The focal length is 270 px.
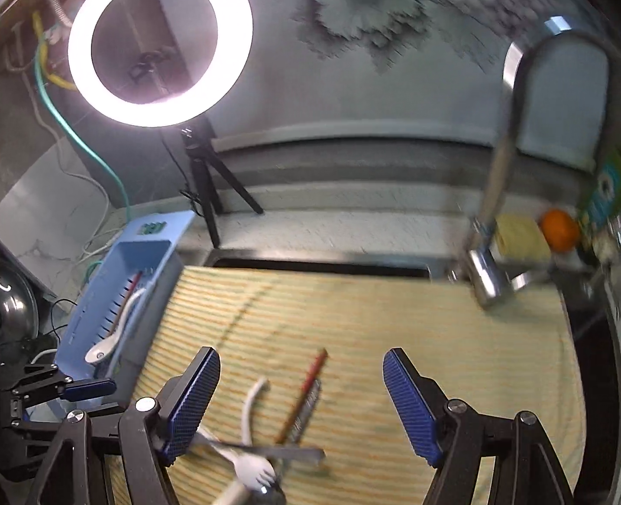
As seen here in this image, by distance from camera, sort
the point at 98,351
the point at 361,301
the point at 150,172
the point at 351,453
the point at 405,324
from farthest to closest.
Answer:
the point at 150,172, the point at 98,351, the point at 361,301, the point at 405,324, the point at 351,453

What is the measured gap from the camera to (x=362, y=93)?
13.95 inches

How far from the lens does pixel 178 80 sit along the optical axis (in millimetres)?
347

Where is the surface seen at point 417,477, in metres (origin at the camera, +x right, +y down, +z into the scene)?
(0.095, 0.187, 0.152)

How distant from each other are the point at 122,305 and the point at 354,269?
0.405m

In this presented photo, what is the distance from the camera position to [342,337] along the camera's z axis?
0.263 m

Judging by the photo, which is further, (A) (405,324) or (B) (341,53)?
(B) (341,53)

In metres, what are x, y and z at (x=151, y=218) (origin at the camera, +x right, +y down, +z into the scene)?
(-0.287, -0.069, 0.422)

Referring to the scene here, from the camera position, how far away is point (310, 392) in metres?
0.230

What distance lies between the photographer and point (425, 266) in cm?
34.2

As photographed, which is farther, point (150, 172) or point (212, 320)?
point (150, 172)

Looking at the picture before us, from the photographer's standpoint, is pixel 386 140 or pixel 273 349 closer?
pixel 273 349

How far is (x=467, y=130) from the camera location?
347mm

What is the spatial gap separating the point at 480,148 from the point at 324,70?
27.9cm

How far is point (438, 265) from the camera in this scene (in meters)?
0.338

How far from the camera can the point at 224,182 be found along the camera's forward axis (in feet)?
1.561

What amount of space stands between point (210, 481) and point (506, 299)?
1.229 ft

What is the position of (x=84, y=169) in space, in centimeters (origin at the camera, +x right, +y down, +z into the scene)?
(-57.1, -23.4, 47.7)

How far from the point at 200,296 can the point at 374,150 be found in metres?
0.346

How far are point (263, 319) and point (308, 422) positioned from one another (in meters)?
0.128

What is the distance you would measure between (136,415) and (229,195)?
465mm

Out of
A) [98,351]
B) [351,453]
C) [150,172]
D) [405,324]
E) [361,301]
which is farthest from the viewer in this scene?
[150,172]

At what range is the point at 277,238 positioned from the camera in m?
0.437
